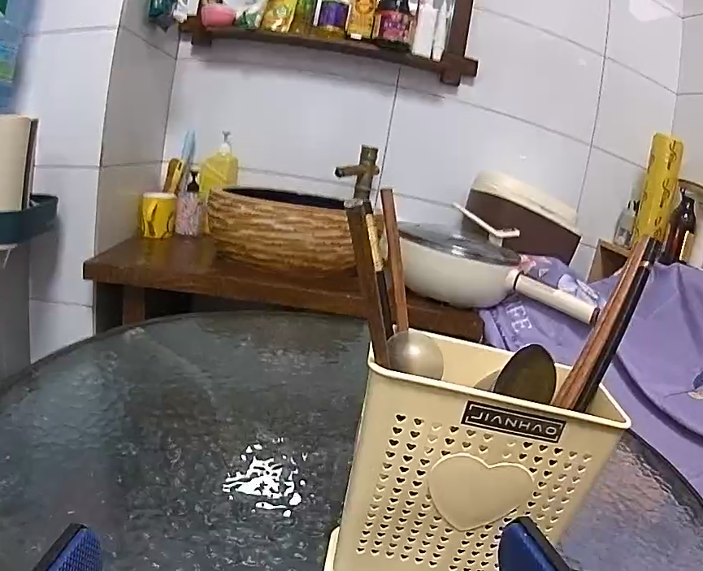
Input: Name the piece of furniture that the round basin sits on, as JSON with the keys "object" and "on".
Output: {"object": "round basin", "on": "brown wooden counter"}
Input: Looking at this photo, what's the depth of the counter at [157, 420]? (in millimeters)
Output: 417
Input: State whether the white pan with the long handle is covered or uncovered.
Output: Covered with a lid
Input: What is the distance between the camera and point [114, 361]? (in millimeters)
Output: 510
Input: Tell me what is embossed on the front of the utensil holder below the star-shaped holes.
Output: A heart; the holes are heart-shaped, not star-shaped
